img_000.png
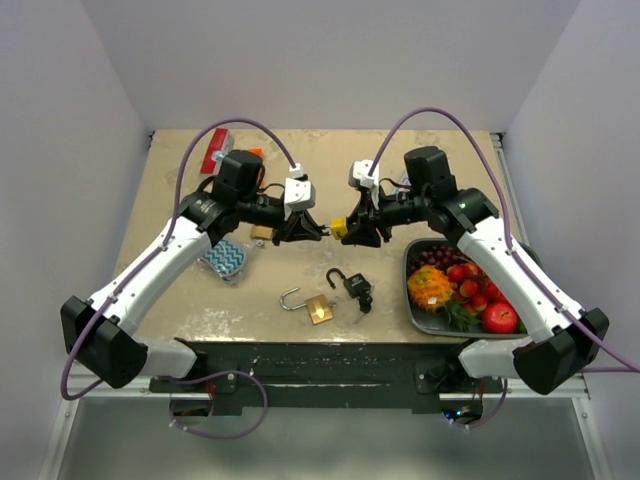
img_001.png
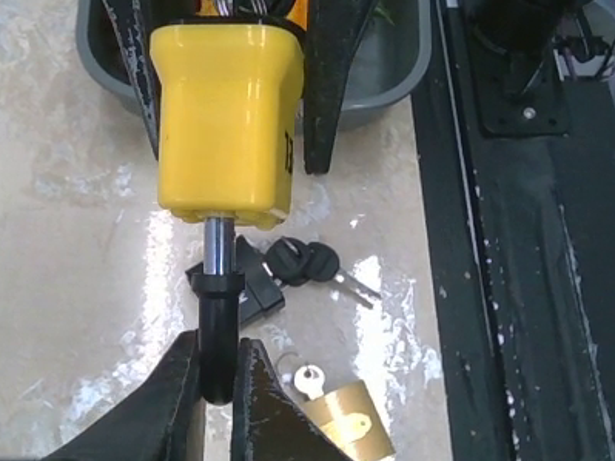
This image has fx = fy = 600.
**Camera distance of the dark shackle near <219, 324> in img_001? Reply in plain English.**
The range from the camera to the dark shackle near <219, 324> in img_001 is 4.8 inches.

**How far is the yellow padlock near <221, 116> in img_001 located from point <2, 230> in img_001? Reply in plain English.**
Between the yellow padlock near <221, 116> in img_001 and point <2, 230> in img_001, the distance is 14.4 inches.

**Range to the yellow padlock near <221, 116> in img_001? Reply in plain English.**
In camera coordinates, the yellow padlock near <221, 116> in img_001 has a depth of 4.5 inches.

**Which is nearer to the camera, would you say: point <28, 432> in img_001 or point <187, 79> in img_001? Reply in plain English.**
Between point <28, 432> in img_001 and point <187, 79> in img_001, the one that comes first in depth is point <187, 79> in img_001.

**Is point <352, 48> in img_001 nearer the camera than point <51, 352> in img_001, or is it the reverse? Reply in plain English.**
Of point <352, 48> in img_001 and point <51, 352> in img_001, the shallower in depth is point <352, 48> in img_001.

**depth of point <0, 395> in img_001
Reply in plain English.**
From the look of it, point <0, 395> in img_001 is 14.7 inches from the camera.

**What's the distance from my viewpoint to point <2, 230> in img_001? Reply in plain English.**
The camera is separated from point <2, 230> in img_001 by 16.4 inches.

